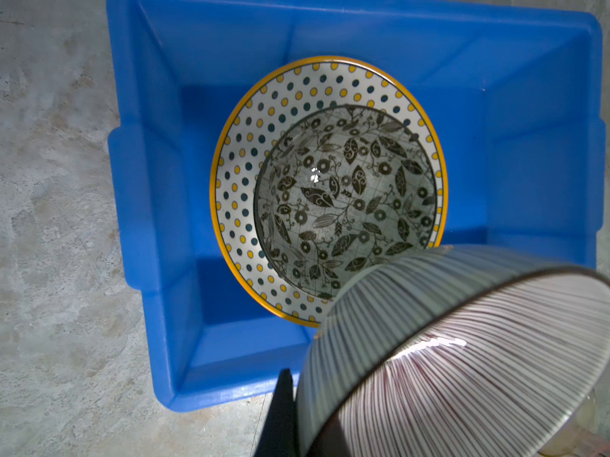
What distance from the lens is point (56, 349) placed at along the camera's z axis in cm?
22.4

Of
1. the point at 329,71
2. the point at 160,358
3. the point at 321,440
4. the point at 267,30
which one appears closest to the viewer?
the point at 321,440

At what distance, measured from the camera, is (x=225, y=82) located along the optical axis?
234 mm

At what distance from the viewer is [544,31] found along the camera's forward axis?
212 millimetres

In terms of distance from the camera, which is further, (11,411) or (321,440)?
(11,411)

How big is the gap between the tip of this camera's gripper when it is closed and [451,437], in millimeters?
83

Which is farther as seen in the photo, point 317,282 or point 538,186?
point 538,186

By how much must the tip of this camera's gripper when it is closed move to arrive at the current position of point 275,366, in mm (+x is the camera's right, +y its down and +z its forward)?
(-17, 37, 84)

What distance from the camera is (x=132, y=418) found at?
241mm

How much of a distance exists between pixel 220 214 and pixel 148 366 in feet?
0.557

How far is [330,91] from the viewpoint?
0.221m

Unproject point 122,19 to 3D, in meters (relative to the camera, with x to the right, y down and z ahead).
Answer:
(-0.101, -0.108, 0.142)

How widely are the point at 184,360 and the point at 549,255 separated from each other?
33.6 centimetres

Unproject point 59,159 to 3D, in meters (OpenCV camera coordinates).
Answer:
(-0.214, -0.056, 0.219)

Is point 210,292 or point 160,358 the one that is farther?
point 210,292

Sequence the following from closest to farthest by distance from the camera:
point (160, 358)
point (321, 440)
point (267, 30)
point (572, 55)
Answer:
point (321, 440)
point (160, 358)
point (267, 30)
point (572, 55)

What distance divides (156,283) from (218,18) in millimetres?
158

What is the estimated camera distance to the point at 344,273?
194mm

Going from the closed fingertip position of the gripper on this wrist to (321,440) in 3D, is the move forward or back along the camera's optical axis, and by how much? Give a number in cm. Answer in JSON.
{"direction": "back", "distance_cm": 3.2}

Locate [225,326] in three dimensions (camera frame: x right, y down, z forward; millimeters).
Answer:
(-78, 90, 249)

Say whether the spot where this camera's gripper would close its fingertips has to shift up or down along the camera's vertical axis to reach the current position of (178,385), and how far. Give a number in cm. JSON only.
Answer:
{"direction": "down", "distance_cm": 4.2}

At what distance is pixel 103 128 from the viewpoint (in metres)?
0.226

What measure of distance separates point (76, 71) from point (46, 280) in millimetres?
173

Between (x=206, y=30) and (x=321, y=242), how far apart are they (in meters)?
0.158

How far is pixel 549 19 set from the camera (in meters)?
0.205

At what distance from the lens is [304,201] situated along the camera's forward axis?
20.4cm

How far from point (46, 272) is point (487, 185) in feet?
1.513
